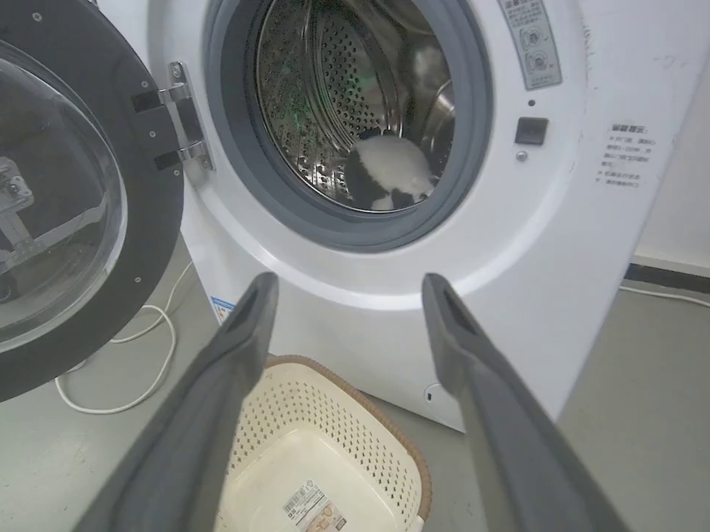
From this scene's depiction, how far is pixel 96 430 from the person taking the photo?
2.081 feet

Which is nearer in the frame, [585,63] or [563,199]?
[585,63]

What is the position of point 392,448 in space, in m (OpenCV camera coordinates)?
(0.046, 0.231, 0.460)

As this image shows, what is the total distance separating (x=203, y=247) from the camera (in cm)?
60.6

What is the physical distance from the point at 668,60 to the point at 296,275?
45.7 centimetres

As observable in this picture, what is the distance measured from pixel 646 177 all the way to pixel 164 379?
2.648 ft

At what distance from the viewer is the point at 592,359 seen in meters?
0.689

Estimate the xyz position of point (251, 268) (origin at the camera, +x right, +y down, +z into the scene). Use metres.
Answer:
(-0.167, 0.004, 0.573)

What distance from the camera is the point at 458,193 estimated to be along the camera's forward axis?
0.364m

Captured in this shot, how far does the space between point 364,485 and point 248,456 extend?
0.186m

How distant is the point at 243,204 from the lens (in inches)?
20.73

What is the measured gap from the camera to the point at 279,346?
2.212ft

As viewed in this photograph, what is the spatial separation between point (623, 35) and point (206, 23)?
15.40 inches

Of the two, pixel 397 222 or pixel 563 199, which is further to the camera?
pixel 397 222

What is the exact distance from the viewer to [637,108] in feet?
0.816

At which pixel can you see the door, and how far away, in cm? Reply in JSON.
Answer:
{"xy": [140, 184], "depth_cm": 43.9}

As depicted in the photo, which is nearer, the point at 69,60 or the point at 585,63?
the point at 585,63

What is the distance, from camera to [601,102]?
0.256m
